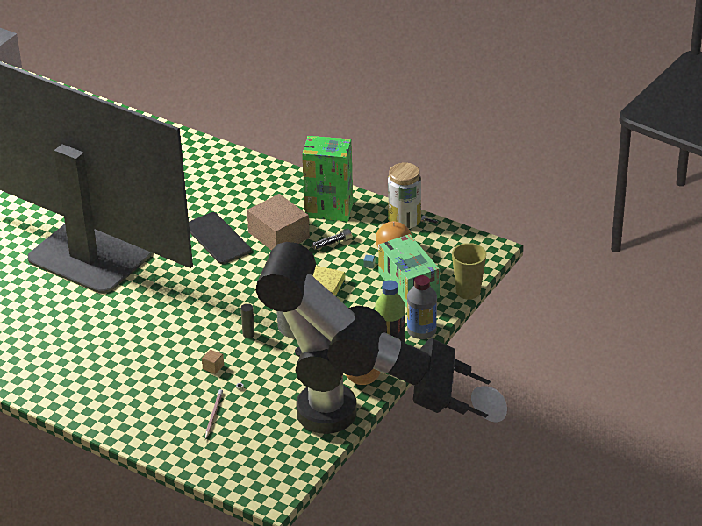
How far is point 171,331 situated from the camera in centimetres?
371.7

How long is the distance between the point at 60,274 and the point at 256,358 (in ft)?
1.590

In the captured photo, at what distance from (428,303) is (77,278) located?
73.8 centimetres

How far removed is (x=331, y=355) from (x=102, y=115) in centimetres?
70.8

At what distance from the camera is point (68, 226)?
3837mm

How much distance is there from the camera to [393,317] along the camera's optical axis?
11.723 ft

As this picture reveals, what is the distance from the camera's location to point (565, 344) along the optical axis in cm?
504.0

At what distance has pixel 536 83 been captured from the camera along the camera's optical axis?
601.5 centimetres

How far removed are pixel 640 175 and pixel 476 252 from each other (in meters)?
1.972

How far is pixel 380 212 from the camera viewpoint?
4.002m

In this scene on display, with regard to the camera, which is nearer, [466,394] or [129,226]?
[129,226]

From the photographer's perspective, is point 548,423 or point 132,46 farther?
point 132,46

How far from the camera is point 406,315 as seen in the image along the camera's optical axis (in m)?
3.741

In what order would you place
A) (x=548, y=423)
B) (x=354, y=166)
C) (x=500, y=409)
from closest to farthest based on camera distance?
1. (x=500, y=409)
2. (x=548, y=423)
3. (x=354, y=166)

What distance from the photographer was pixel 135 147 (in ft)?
11.874

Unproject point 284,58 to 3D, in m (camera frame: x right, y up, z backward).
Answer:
(-0.217, 0.671, -6.162)

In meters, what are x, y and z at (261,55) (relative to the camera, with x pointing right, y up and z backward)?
(-0.292, 0.681, -6.178)
